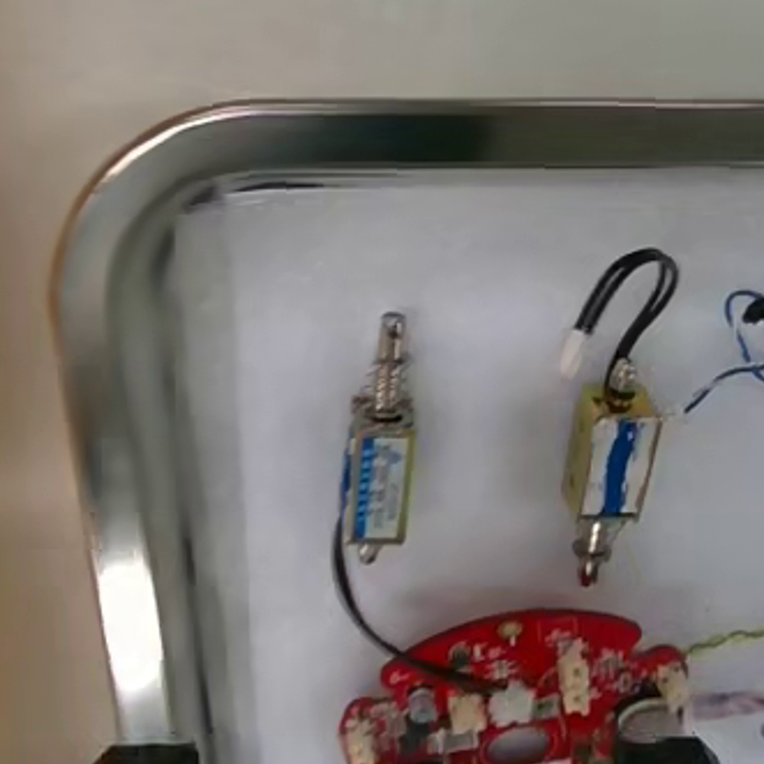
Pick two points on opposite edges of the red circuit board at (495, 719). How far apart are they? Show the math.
Actual size ≈ 7.5 cm
Endpoints: (341, 745), (626, 697)
Apparent size = sqrt((626 - 341)^2 + (745 - 697)^2) = 289 px
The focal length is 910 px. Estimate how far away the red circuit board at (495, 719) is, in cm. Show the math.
Depth = focal length * actual size / apparent size = 910 * 7.5 / 289 = 23.6 cm
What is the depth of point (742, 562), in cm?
23.6
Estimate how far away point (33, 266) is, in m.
0.189
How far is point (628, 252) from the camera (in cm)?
19.8
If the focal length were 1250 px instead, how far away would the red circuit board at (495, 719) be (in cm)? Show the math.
Depth = focal length * actual size / apparent size = 1250 * 7.5 / 289 = 32.4 cm
